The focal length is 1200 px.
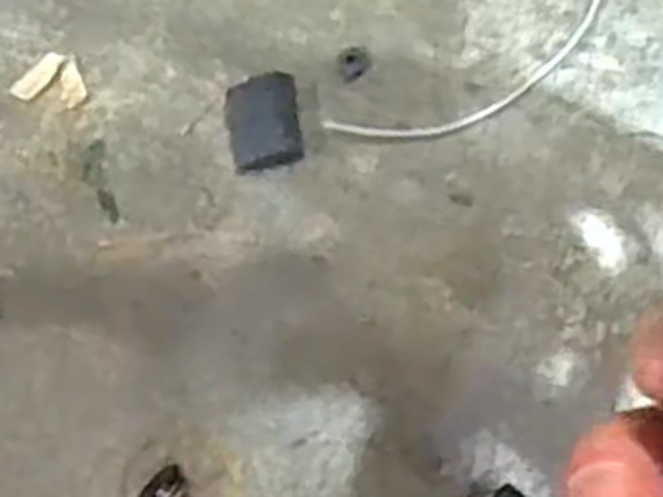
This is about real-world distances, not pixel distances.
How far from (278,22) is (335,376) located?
0.15 meters

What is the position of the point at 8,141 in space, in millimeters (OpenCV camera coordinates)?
(-133, -44, 488)

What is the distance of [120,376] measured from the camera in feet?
1.52

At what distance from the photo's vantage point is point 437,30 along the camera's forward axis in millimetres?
500

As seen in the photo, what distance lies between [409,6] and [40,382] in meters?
0.21

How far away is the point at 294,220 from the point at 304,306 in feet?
0.12

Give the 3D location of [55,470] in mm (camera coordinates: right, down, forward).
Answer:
(-106, 85, 459)

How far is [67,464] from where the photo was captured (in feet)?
1.51

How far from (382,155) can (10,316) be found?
0.16m

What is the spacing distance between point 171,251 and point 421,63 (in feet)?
0.42

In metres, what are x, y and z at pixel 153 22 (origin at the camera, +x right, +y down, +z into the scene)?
(-0.075, -0.095, 0.502)

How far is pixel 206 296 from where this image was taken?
473 millimetres

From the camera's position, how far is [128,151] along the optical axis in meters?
0.49

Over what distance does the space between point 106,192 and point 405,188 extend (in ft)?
0.40

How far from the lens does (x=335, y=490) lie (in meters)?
0.46

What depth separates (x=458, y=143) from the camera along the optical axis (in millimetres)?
489

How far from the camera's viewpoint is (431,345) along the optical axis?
470 mm

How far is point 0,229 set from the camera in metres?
0.48
